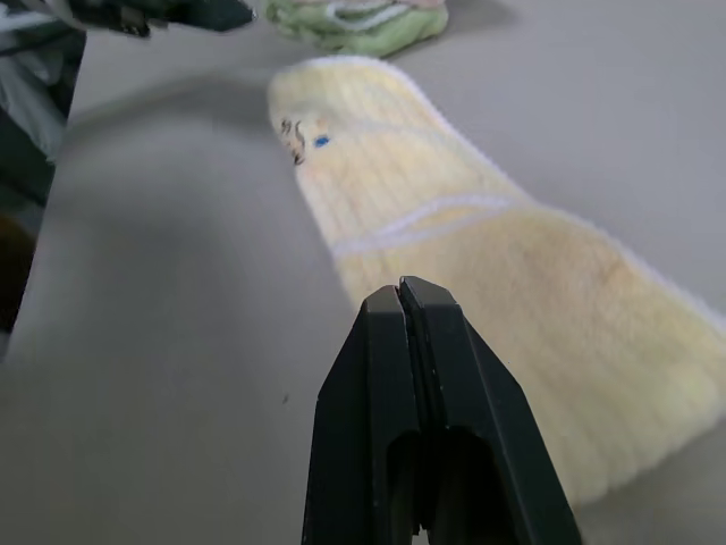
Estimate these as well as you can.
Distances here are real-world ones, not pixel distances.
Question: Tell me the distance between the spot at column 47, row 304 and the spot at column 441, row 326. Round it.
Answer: 11 in

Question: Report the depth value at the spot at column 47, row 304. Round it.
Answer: 11 in

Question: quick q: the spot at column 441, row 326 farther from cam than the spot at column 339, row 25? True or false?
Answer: False

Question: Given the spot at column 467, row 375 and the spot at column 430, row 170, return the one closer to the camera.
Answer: The spot at column 467, row 375

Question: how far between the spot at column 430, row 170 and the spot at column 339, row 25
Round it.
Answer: 8 in

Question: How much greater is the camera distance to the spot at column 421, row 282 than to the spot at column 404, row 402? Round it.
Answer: 1 in

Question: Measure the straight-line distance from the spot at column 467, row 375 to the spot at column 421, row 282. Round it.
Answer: 1 in

